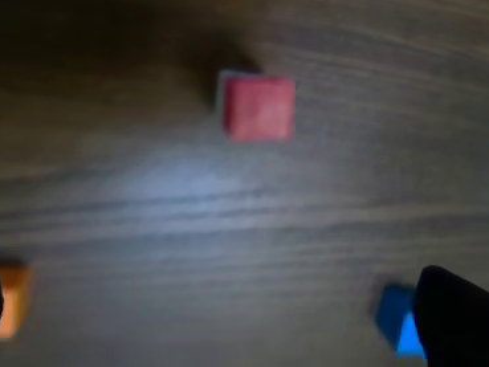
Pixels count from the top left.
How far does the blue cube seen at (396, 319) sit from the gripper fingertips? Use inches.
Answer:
The blue cube seen at (396, 319) is 8.1in away.
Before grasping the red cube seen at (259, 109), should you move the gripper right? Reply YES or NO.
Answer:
YES
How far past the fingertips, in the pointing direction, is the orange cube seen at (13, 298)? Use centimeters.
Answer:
7.9cm along the approach axis.
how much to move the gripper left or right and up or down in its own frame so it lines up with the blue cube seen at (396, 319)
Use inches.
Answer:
Move the gripper 4.2in right and 5.3in down.
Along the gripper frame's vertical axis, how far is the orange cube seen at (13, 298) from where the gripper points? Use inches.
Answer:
Go 3.9in down.
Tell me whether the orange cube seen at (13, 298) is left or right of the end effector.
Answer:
Looks like left.
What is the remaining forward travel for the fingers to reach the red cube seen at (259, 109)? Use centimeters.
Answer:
I'd say 9.2cm.
